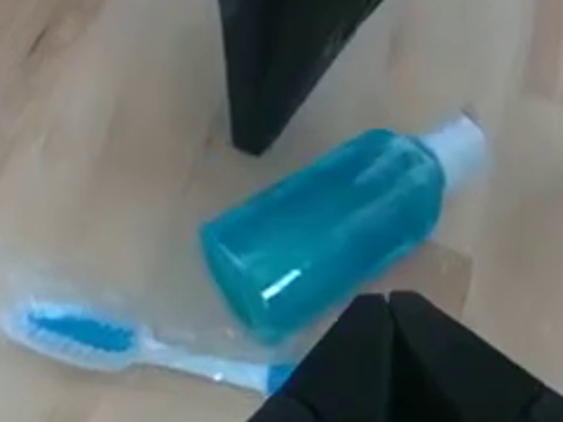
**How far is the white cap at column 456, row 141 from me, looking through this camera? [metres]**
Roughly 0.239 metres.

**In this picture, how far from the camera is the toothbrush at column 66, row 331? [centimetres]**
I'd say 17.0 centimetres.

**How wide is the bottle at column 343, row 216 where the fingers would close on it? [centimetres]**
It measures about 3.5 centimetres.

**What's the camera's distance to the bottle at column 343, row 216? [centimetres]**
That's 20.4 centimetres.

